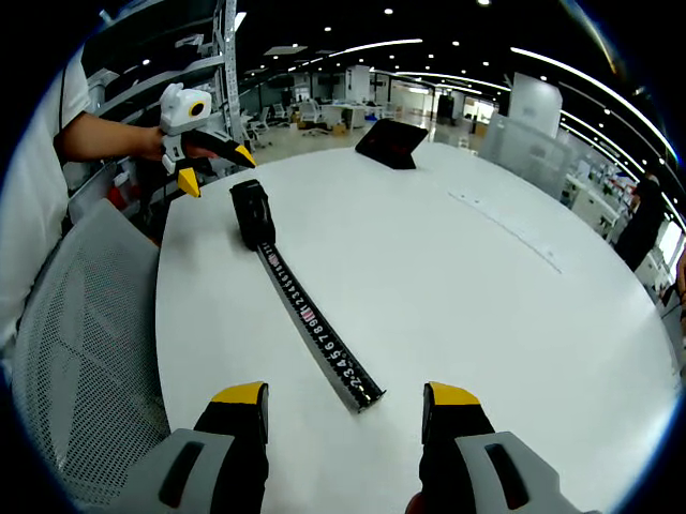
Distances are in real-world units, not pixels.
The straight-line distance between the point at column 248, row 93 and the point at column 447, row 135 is 467.7 cm.
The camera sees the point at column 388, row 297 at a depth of 24.3 cm.
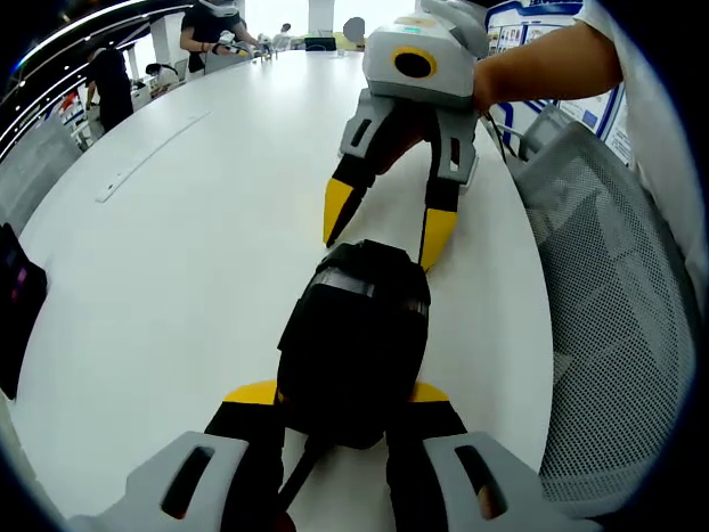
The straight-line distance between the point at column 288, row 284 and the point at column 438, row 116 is 16.9 cm.
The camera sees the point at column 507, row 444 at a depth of 11.6 cm.
